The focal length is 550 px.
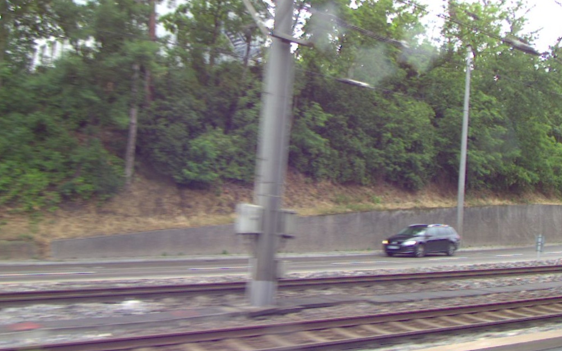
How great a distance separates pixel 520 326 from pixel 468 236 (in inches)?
1128

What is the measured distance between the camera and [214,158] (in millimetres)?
24694

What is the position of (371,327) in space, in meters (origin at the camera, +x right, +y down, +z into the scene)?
(1.43, 2.32, 8.78)

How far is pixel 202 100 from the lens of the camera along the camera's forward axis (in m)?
25.7

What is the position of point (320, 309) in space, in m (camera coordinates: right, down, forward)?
(0.68, 2.24, 9.55)

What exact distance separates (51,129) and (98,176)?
3071 mm

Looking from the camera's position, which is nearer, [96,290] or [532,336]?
[532,336]

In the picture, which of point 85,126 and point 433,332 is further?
point 85,126

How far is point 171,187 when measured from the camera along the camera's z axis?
902 inches

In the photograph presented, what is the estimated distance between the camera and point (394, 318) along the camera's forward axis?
9.38 meters

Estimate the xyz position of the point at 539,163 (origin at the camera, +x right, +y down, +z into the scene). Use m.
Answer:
(20.79, -0.81, 46.55)

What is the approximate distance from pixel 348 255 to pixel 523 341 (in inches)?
582

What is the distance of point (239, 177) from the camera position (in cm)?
2566

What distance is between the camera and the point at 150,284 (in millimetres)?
9749

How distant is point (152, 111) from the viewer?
23.0 meters

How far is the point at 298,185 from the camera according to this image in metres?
27.8

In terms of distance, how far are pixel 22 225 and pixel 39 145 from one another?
13.2 feet

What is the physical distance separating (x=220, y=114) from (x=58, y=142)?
8.35 m

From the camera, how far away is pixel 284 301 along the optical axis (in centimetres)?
951

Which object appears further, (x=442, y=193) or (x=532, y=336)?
(x=442, y=193)

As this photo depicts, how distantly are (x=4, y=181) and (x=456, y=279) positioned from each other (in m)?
15.1

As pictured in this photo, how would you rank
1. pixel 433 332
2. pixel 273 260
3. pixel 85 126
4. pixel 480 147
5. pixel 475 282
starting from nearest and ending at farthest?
pixel 433 332, pixel 273 260, pixel 475 282, pixel 85 126, pixel 480 147

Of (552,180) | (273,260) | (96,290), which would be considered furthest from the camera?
(552,180)
